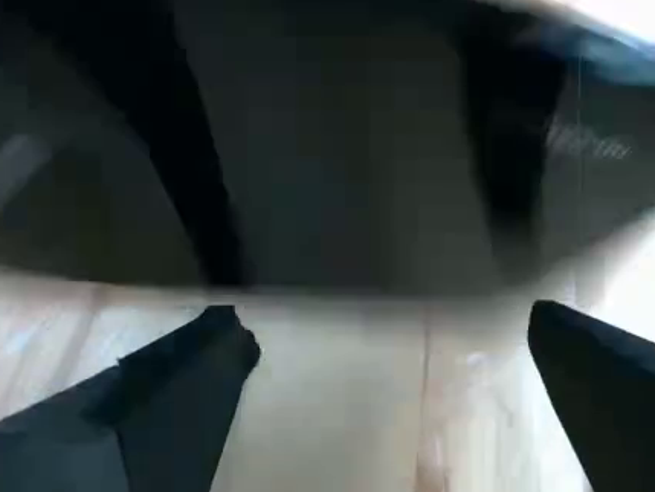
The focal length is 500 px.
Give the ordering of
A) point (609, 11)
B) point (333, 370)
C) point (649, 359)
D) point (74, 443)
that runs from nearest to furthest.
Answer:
point (74, 443), point (649, 359), point (333, 370), point (609, 11)

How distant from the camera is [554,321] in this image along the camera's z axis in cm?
9.4

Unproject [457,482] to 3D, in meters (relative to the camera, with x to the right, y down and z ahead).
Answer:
(0.039, 0.071, 0.146)

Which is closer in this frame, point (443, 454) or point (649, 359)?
point (649, 359)

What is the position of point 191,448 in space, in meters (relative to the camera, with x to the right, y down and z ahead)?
(-0.021, 0.032, 0.079)

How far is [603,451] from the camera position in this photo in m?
0.080

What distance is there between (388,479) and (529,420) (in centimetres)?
5.4

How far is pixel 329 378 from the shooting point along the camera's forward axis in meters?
0.145

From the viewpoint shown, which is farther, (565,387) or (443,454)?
(443,454)

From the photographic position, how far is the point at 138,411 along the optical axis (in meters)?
0.064

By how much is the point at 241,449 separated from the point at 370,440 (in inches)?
1.44

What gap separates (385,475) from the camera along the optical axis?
0.461 ft

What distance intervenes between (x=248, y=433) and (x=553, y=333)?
3.27 inches

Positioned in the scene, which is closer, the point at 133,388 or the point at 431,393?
the point at 133,388

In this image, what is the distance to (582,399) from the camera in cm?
8.6

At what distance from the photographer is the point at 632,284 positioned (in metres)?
0.196

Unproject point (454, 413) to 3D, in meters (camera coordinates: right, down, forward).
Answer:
(0.040, 0.053, 0.154)

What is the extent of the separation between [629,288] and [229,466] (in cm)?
16.7

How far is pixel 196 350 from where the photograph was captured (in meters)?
0.081

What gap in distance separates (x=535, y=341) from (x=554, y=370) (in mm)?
10

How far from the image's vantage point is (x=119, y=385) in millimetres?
69

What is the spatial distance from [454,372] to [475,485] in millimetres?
34

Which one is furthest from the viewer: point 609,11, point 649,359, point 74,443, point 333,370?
point 609,11
